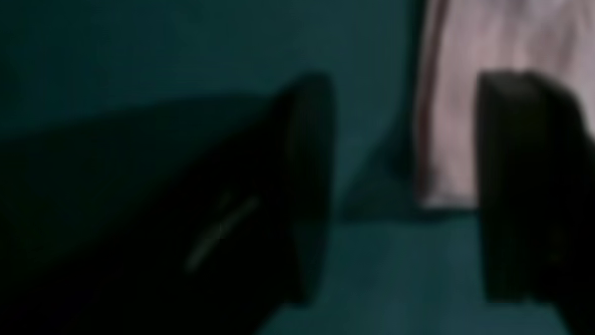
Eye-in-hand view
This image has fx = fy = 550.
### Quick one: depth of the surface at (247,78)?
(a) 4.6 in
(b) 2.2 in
a

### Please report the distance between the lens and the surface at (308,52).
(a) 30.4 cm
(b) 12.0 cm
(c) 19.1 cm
b

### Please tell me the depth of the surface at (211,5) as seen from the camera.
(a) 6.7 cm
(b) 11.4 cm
b

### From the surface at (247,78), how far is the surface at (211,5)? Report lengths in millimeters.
16 mm

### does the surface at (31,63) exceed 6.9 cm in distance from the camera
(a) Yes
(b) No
a

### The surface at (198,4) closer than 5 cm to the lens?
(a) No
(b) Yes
a

